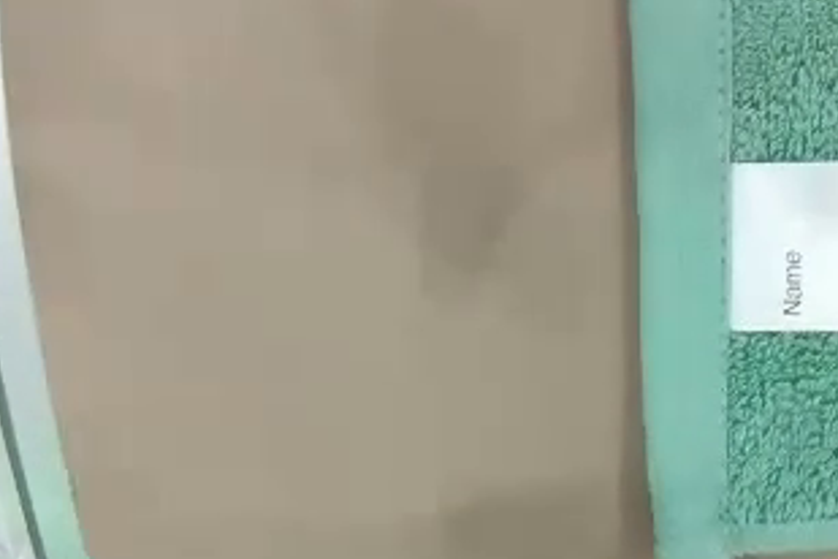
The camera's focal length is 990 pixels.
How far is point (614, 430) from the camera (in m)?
0.194
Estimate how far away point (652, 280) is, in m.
0.183
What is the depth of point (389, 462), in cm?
20.0
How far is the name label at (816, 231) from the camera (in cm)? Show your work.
Physical size ≈ 3.2 cm
Edges: (816, 164), (816, 332)
Size in pixels = 332 - 164 = 168 px
Distance = focal length × physical size / size in pixels = 990 × 3.2 / 168 = 18.9 cm
